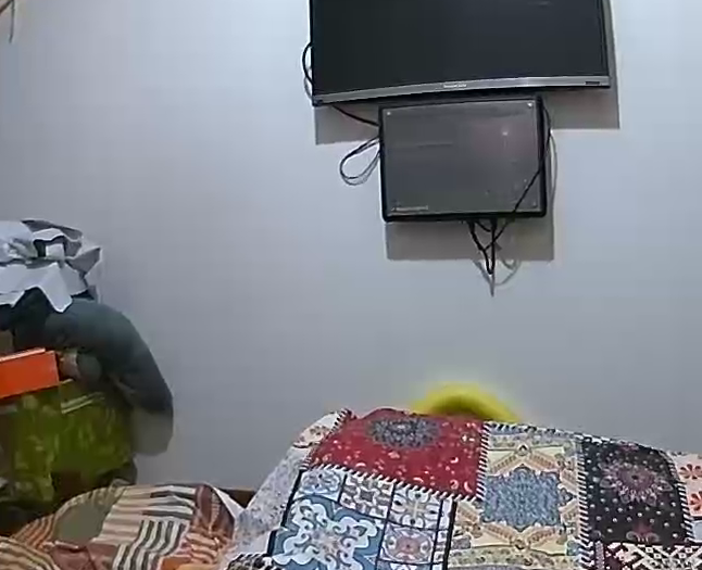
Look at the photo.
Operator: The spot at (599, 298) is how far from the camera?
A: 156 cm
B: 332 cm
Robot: A
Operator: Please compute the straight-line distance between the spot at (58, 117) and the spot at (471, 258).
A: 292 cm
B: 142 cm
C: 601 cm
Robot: B
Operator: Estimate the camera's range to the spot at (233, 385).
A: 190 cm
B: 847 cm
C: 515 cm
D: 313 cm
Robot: A
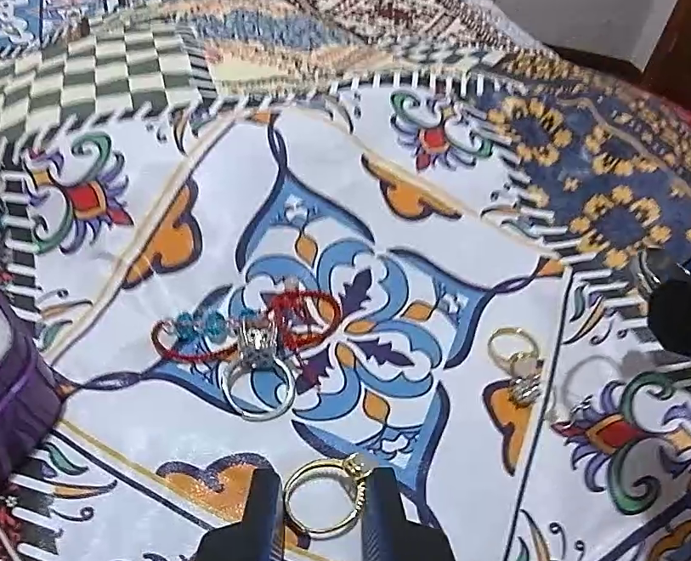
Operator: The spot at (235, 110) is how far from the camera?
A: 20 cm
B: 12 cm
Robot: A
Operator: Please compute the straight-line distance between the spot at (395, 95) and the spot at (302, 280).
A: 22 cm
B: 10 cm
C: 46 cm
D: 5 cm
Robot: B
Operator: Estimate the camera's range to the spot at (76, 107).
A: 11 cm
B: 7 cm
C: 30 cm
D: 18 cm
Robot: D
